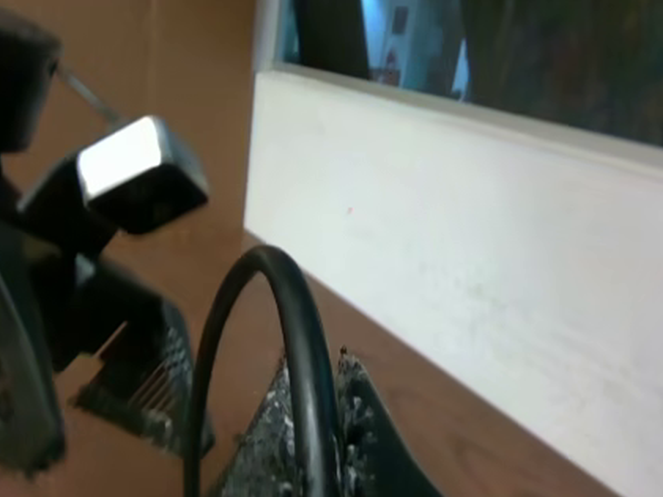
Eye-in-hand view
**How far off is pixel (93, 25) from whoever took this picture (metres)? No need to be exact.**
Seen from the camera, pixel (93, 25) lies at a depth of 0.85 m.

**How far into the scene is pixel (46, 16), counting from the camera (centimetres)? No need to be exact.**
Pixel (46, 16) sits 81 cm from the camera.

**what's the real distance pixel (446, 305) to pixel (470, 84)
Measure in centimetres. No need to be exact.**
Taking depth into account, pixel (446, 305) and pixel (470, 84) are 33 cm apart.

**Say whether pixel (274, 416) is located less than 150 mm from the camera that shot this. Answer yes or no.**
Yes

